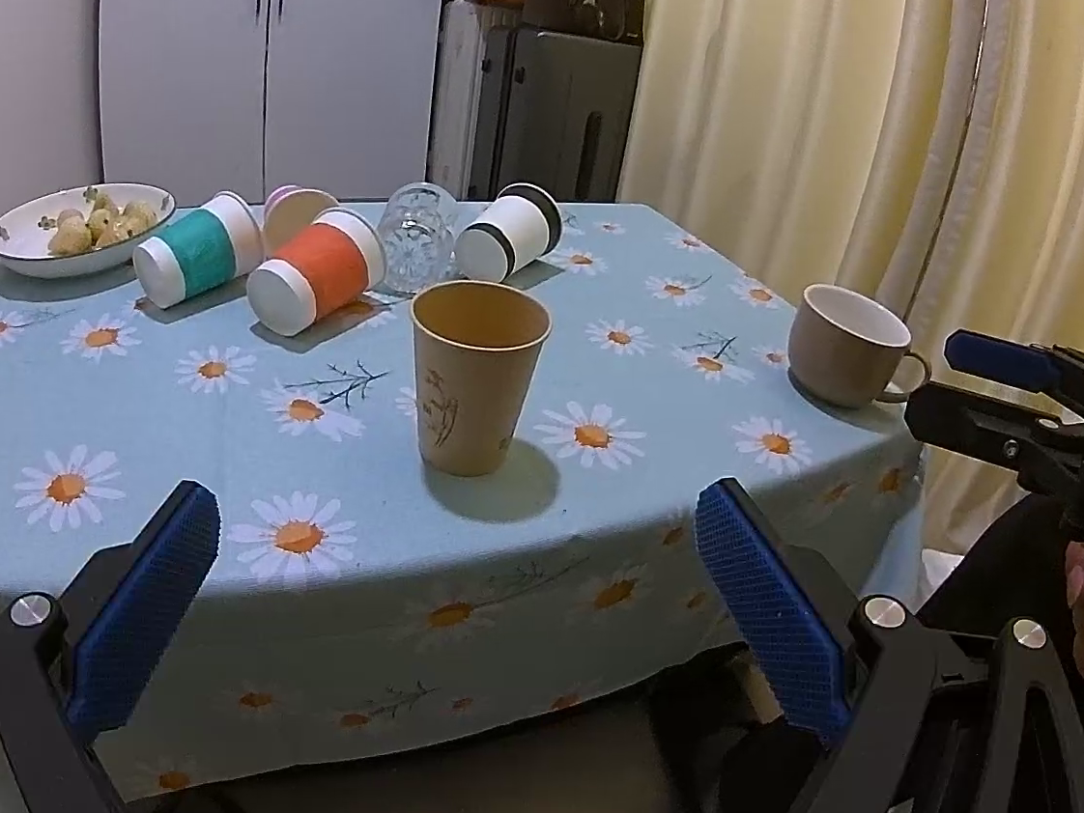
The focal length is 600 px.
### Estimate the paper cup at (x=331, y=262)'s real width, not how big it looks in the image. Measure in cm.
6.0cm

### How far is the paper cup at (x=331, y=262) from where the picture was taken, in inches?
16.4in

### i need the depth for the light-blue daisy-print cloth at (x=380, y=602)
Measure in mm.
257mm

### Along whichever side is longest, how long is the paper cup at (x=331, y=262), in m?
0.107m

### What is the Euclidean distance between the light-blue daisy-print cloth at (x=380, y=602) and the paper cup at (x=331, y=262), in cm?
24.2cm

